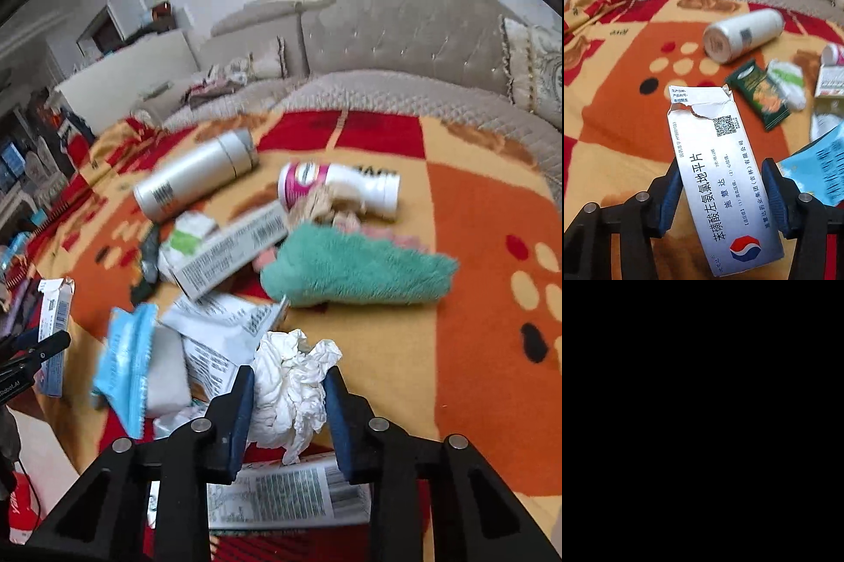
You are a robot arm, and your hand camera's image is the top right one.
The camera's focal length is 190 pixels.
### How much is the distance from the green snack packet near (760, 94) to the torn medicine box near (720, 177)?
13.7 centimetres

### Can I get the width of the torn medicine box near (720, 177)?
4.3 centimetres

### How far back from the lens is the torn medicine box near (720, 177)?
9.6 centimetres

